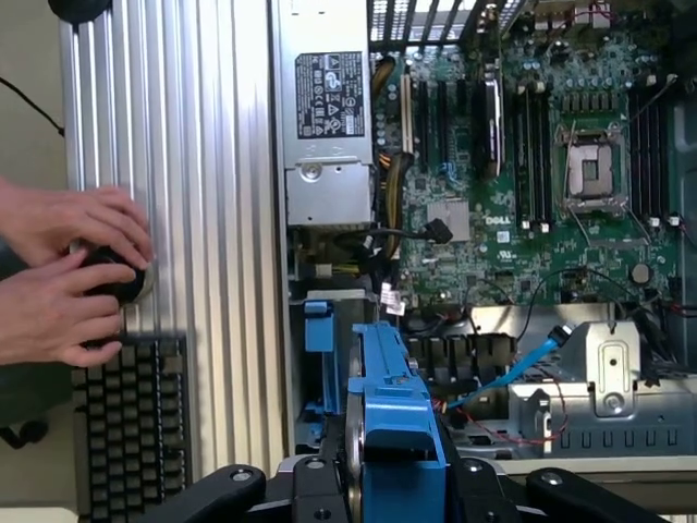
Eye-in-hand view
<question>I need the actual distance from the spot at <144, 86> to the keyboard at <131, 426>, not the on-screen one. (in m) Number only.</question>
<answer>0.388</answer>
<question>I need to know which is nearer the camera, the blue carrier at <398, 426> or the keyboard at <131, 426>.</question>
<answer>blue carrier</answer>
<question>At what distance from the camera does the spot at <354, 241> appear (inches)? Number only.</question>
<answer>18.3</answer>
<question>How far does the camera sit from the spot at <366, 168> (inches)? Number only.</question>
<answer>12.7</answer>
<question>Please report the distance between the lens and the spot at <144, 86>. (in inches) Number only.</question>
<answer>19.6</answer>
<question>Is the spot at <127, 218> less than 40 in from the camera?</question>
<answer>yes</answer>
